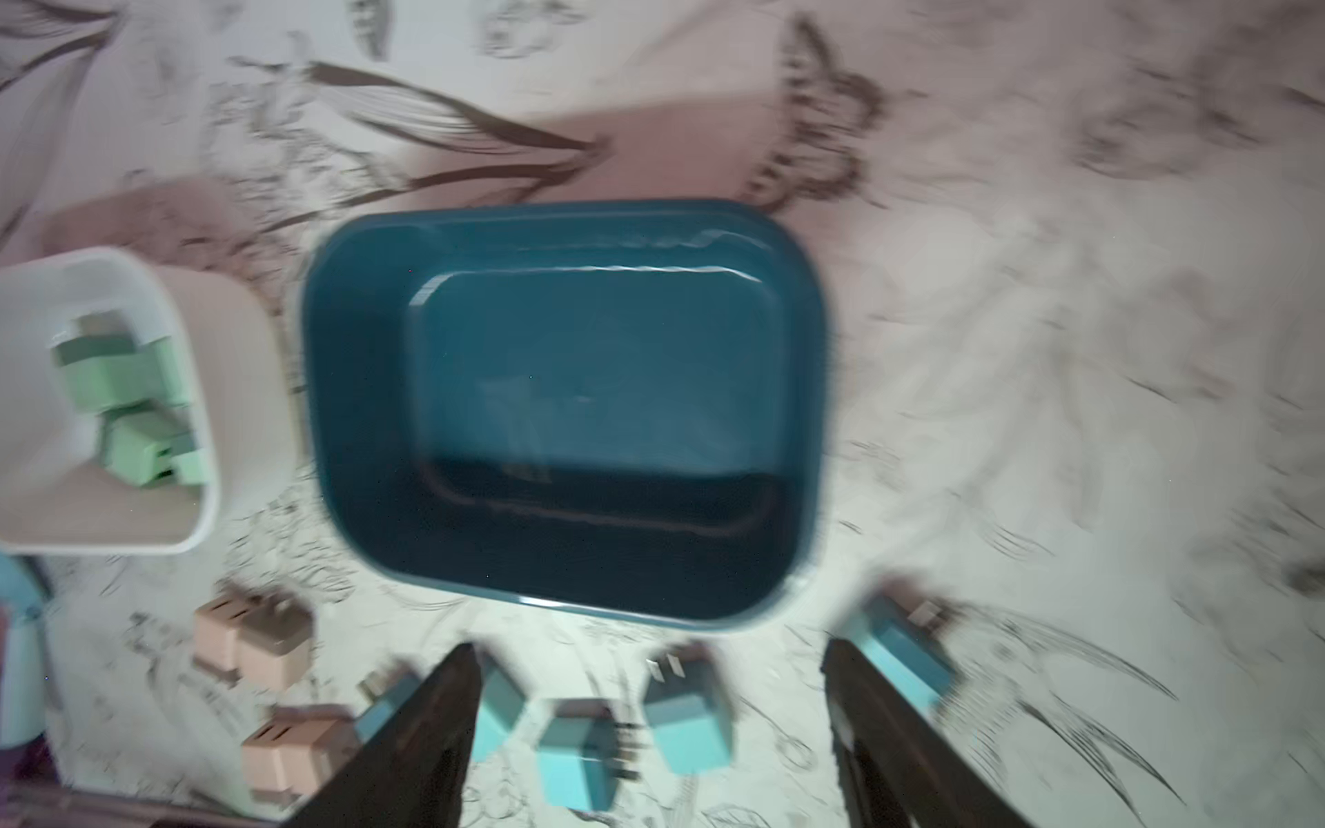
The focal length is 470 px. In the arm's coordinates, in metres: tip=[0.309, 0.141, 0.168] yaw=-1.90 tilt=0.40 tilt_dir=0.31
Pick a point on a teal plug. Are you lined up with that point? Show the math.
Teal plug: at (687, 708)
Where the gripper would land: (728, 462)
Offset right in the picture: about -0.016 m
Offset up in the picture: about -0.124 m
Picture right, in the arm's axes = (cos(yaw), sin(yaw)) = (cos(-1.90), sin(-1.90)) = (-0.323, -0.946)
Picture up, in the arm's axes = (-sin(yaw), cos(yaw)) = (0.946, -0.323)
Move = offset right * picture right + offset up * picture up = -0.016 * (-0.323, -0.946) + (-0.124) * (0.946, -0.323) = (-0.112, 0.055) m
Target = tip + move = (0.309, 0.141) + (-0.112, 0.055) = (0.197, 0.196) m
Distance to move = sqrt((-0.112)^2 + 0.055^2) = 0.125 m
Lined up (within 0.02 m)? 0.125 >= 0.02, so no
